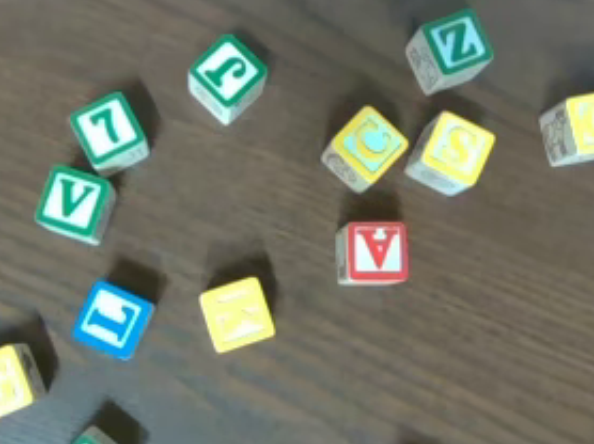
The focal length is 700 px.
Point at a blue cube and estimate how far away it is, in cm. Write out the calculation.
Location: (114, 319)
Opposite edges: (99, 351), (125, 292)
Size in the image = sqrt((125 - 99)^2 + (351 - 292)^2) = 64 px
Physical size ≈ 3.1 cm
Depth = focal length * physical size / size in the image = 700 * 3.1 / 64 = 33.9 cm
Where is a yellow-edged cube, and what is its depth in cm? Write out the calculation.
Location: (451, 152)
Opposite edges: (433, 189), (467, 120)
Size in the image = sqrt((467 - 433)^2 + (189 - 120)^2) = 77 px
Physical size ≈ 3.9 cm
Depth = focal length * physical size / size in the image = 700 * 3.9 / 77 = 35.5 cm
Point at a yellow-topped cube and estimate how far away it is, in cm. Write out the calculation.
Location: (238, 314)
Opposite edges: (227, 284), (246, 345)
Size in the image = sqrt((246 - 227)^2 + (345 - 284)^2) = 64 px
Physical size ≈ 3.1 cm
Depth = focal length * physical size / size in the image = 700 * 3.1 / 64 = 33.9 cm
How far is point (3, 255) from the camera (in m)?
0.371
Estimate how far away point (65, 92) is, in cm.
38.2
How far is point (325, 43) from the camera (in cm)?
38.7
